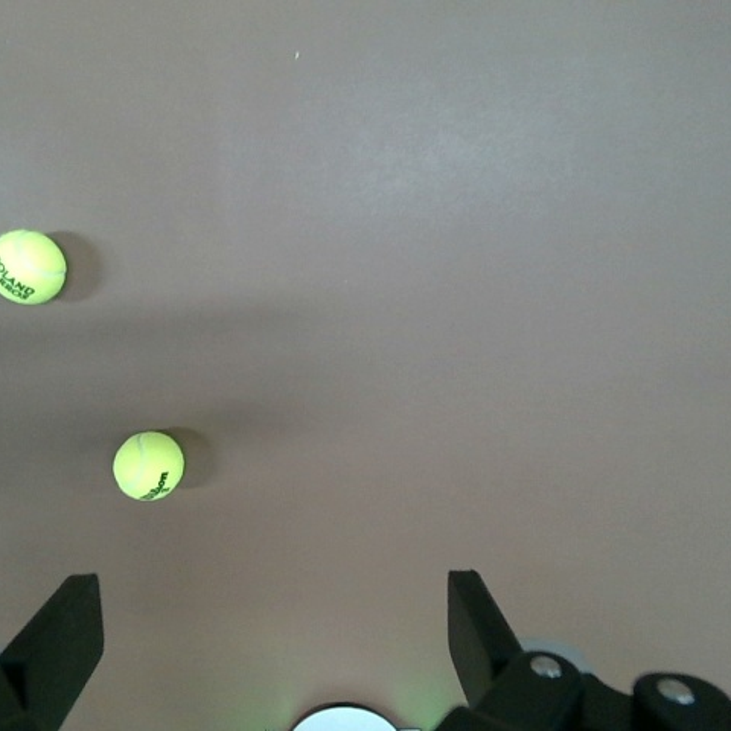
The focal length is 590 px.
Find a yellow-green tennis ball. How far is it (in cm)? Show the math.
Position in the image: (25, 262)
Opposite edges: (26, 230), (26, 303)
Span in pixels = 303 - 230 = 73 px
Physical span ≈ 6.6 cm
Depth = focal length × physical span / span in pixels = 590 × 6.6 / 73 = 53.3 cm
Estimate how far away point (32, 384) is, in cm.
61.0
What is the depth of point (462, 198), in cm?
55.6
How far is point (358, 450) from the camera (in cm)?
61.9
